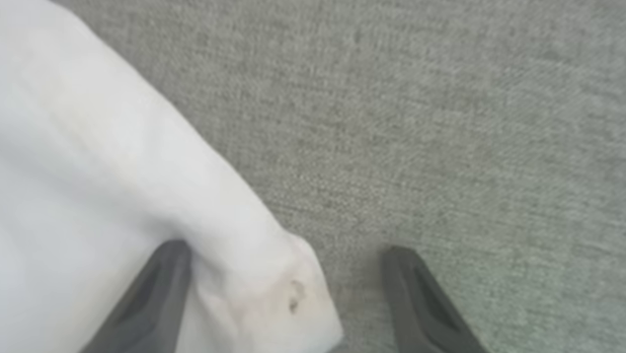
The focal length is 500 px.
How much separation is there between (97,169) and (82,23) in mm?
30

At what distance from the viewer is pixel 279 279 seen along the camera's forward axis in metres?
0.092

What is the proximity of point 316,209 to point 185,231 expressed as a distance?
0.025 meters

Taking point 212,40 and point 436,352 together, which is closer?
point 436,352

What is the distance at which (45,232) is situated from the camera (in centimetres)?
9.2

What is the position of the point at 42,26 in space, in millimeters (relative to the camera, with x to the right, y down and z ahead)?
(-52, -29, 93)

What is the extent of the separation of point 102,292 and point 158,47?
0.049 m

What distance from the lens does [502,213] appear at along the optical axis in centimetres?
9.8

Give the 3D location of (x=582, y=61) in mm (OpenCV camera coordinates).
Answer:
(51, -22, 102)

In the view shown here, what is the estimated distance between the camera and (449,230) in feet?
0.318

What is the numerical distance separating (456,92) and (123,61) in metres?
0.065

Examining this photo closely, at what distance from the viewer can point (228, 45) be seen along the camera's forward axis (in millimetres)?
99

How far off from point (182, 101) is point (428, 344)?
6.2 cm

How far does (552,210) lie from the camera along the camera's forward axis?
9.8cm

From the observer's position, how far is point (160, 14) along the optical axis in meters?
0.099

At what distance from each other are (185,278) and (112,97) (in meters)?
0.036

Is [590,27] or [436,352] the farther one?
[590,27]

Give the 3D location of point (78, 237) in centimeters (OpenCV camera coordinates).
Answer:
(-4.5, 1.2, 9.3)

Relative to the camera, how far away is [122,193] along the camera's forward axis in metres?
0.090

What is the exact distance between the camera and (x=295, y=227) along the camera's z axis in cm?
9.6
